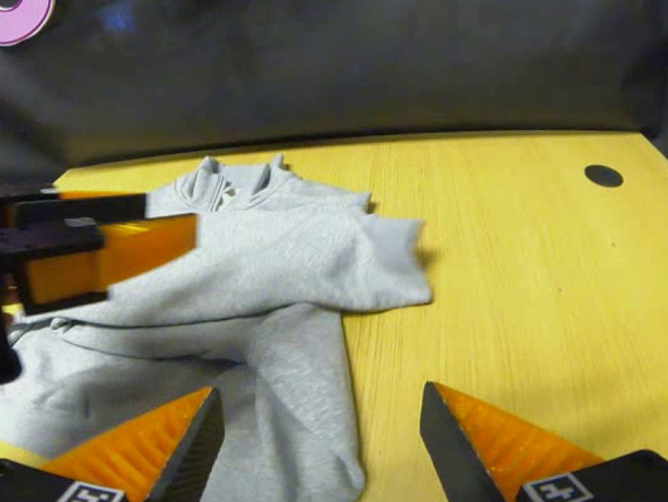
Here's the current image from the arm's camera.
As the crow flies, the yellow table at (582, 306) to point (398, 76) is 15.4 inches.
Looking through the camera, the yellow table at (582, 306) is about 11.6 inches away.
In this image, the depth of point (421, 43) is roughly 17.7 inches.
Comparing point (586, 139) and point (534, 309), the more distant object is point (586, 139).
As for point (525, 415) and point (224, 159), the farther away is point (224, 159).
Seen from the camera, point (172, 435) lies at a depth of 4.2 inches.
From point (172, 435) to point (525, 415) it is 9.2 inches.
